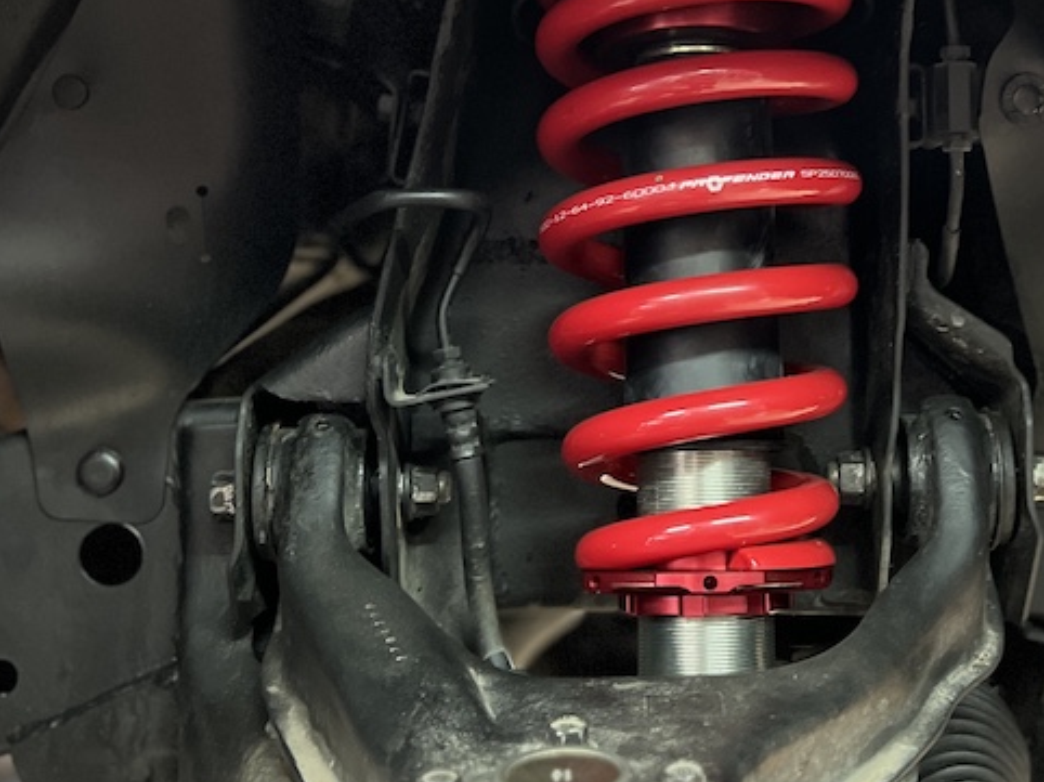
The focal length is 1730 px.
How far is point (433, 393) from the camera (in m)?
0.650
